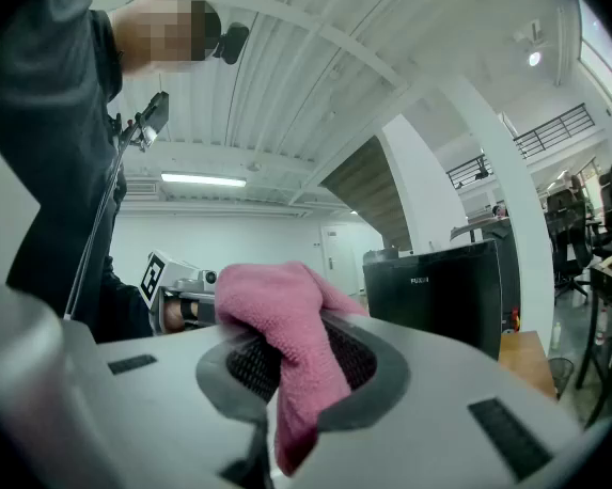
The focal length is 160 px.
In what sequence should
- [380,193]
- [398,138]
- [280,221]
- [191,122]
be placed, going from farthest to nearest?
[280,221] > [380,193] > [398,138] > [191,122]

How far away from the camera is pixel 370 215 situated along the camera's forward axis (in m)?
3.186

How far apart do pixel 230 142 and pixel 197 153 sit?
461mm

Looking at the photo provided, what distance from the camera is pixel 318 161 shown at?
2.389 meters

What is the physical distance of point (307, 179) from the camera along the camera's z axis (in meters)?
2.616

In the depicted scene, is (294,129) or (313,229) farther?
(313,229)

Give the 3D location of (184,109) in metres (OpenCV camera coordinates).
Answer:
(-1.280, -1.391, 1.102)

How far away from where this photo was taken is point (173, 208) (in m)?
2.374

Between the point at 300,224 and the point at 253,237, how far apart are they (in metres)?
1.245

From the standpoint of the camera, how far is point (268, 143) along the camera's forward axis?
6.367 ft

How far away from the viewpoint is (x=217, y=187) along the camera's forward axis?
274.1 centimetres

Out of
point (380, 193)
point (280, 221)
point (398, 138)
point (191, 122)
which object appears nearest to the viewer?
point (191, 122)

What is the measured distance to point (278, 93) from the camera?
3.872ft

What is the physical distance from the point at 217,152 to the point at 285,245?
7.948 ft

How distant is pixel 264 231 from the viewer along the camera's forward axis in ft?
11.553

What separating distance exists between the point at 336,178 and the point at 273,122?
1.484 m

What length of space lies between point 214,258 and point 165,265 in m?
3.177

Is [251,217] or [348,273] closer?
[251,217]

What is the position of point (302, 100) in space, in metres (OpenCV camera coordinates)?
(-0.028, -1.524, 1.347)

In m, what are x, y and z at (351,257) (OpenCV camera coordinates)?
(1.358, 0.404, 4.699)

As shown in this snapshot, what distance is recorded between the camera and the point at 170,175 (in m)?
1.616

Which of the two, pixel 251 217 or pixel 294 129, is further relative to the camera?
pixel 251 217

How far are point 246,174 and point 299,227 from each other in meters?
1.903
